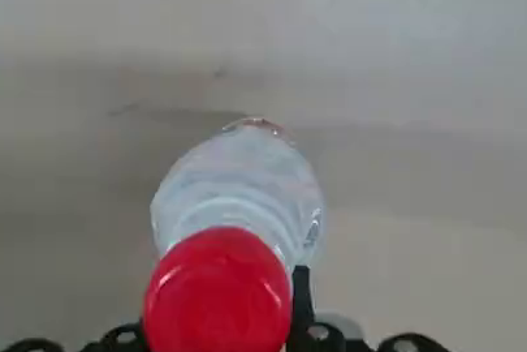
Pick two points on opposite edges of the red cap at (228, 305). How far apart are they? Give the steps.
Physical span ≈ 3.3 cm
Endpoints: (145, 305), (290, 305)
Span in the image = 290 - 145 = 145 px
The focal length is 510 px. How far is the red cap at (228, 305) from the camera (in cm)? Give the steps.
Depth = focal length × physical span / span in the image = 510 × 3.3 / 145 = 11.6 cm
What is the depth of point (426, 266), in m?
0.383
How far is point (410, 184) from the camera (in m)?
0.373
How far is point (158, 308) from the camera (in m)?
0.113
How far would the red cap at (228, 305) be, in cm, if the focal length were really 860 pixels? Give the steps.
Depth = focal length × physical span / span in the image = 860 × 3.3 / 145 = 19.6 cm
